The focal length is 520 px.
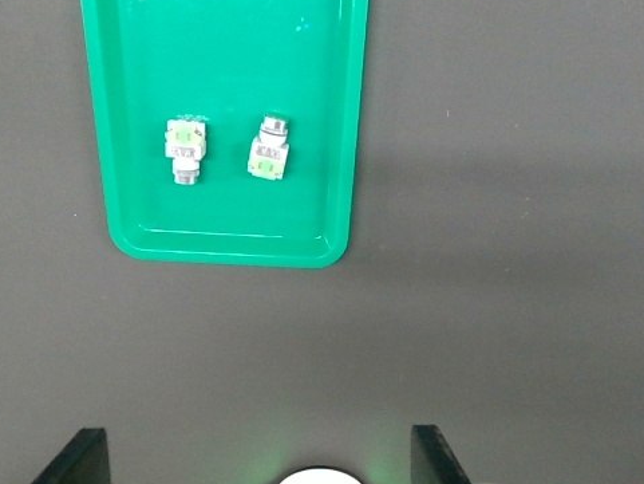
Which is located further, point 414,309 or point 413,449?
point 414,309

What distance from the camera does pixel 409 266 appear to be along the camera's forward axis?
0.614m

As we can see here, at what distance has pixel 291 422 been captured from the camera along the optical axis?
0.707 m

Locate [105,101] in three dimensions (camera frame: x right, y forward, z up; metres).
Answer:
(-0.216, 0.510, 0.140)

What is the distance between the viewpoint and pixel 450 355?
663 mm

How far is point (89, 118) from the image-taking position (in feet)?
1.790

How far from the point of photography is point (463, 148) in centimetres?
56.1

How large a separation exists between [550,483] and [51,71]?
0.836 meters

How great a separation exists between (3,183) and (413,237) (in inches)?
18.56

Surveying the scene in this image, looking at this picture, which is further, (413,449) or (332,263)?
(332,263)

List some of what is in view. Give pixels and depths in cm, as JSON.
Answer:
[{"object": "green tray", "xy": [222, 16], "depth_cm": 50.8}]

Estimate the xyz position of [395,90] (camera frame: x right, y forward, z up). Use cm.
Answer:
(7.4, 53.8, 15.3)

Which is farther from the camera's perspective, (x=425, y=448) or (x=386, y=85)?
(x=386, y=85)

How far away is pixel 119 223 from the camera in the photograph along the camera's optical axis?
0.563 m

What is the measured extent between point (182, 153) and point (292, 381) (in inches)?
12.97

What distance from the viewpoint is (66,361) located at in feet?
2.192

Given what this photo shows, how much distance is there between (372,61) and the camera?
526 mm

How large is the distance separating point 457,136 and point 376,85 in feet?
0.330
